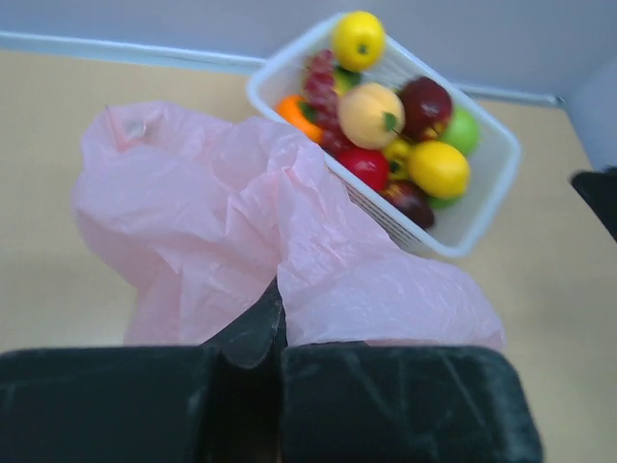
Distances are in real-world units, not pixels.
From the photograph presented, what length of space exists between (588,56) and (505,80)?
0.155m

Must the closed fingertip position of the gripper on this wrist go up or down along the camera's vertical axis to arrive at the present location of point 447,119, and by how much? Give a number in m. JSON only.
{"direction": "up", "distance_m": 0.171}

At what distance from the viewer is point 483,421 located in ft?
0.095

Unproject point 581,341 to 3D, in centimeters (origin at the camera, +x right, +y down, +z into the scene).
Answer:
(42.3, 16.4, 58.3)

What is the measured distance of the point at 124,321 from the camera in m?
0.419

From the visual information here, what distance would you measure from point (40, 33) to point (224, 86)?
26.2 cm

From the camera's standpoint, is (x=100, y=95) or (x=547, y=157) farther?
(x=547, y=157)

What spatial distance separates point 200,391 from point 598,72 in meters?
1.006

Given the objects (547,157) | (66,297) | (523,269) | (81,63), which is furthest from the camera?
(547,157)

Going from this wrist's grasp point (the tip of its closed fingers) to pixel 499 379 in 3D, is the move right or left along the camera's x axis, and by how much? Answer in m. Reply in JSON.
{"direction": "right", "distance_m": 0.022}

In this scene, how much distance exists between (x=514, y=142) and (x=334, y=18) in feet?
1.079

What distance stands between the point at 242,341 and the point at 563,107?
999 mm

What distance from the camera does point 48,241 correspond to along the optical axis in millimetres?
431

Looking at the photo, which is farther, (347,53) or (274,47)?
(274,47)

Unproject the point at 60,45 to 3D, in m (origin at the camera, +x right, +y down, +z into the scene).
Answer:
(-0.367, -0.279, 0.545)

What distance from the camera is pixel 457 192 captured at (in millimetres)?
488

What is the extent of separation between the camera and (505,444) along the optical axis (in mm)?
28

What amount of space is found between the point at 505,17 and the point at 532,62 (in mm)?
151

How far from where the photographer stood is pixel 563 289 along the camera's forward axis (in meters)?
0.617

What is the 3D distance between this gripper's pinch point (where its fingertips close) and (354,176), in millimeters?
368

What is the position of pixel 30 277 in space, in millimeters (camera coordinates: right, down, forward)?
(-309, 44, 411)

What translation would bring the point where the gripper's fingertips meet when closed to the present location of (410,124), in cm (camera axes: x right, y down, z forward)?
(13.5, -16.2, 34.0)

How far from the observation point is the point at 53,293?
0.410m

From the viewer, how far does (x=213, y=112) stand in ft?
1.869

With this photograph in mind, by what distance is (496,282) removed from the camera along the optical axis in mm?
585

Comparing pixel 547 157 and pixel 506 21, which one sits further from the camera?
pixel 547 157

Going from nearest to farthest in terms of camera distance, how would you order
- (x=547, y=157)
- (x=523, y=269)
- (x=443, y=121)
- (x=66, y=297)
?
1. (x=66, y=297)
2. (x=443, y=121)
3. (x=523, y=269)
4. (x=547, y=157)
